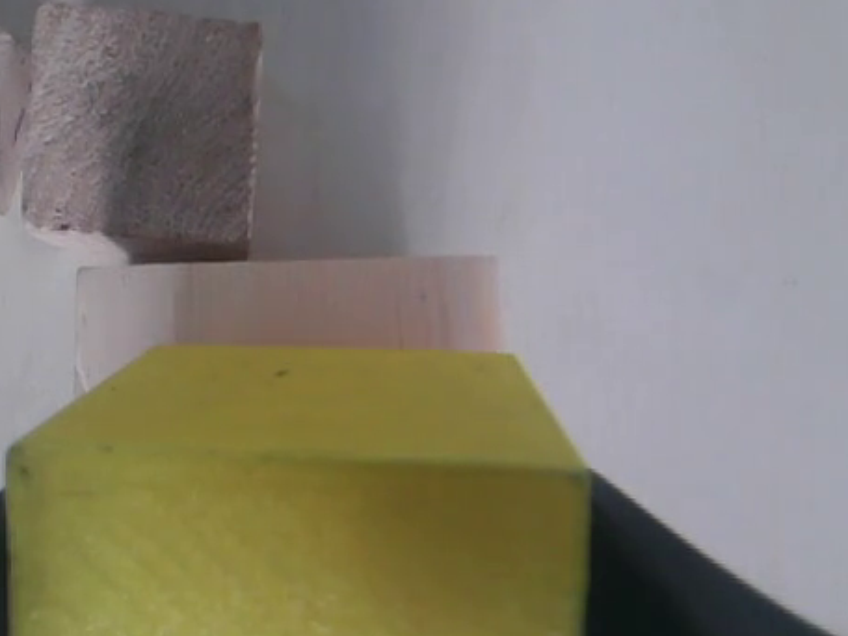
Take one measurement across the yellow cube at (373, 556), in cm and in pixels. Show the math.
Physical span ≈ 5.4 cm
Opposite edges: (12, 556), (586, 556)
Span in pixels = 586 - 12 = 574 px
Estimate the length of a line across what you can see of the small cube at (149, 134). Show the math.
Physical span ≈ 4.9 cm
Opposite edges: (27, 125), (253, 143)
Span in pixels = sqrt((253 - 27)^2 + (143 - 125)^2) = 227 px
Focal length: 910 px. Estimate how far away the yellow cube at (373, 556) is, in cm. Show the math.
Distance = focal length * physical span / span in pixels = 910 * 5.4 / 574 = 8.6 cm
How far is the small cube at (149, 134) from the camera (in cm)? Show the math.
Distance = focal length * physical span / span in pixels = 910 * 4.9 / 227 = 19.6 cm
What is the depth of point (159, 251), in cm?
21.3
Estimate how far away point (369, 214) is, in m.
0.25
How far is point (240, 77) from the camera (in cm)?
20.4
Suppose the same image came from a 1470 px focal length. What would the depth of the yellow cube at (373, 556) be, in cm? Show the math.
Distance = focal length * physical span / span in pixels = 1470 * 5.4 / 574 = 13.8 cm
